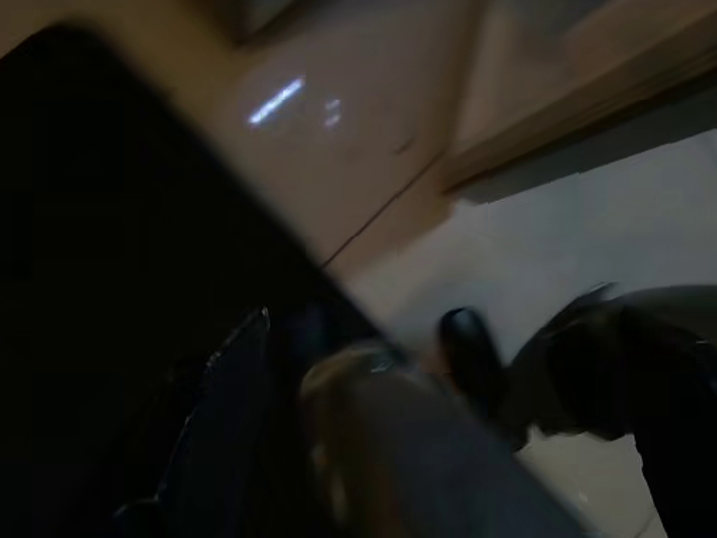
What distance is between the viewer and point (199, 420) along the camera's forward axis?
7.9 centimetres

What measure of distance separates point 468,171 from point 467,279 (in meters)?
0.138

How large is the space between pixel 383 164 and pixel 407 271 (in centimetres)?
13.3

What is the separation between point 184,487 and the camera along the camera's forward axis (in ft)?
0.237

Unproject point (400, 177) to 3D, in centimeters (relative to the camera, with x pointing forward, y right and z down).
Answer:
(69.3, 5.2, -11.2)

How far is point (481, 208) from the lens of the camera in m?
0.712

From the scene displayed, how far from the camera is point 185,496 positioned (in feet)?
0.237

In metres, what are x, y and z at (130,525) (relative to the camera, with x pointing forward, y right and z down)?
(0.066, -0.026, 0.029)

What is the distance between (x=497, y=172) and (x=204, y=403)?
1.734 ft

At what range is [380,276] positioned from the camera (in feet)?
2.206

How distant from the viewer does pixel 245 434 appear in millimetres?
96

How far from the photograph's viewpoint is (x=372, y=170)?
68.3 centimetres

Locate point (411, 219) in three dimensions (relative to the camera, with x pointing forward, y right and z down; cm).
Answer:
(68.3, 6.5, -5.9)

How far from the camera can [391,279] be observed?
676 millimetres

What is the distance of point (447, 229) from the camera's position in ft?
2.285
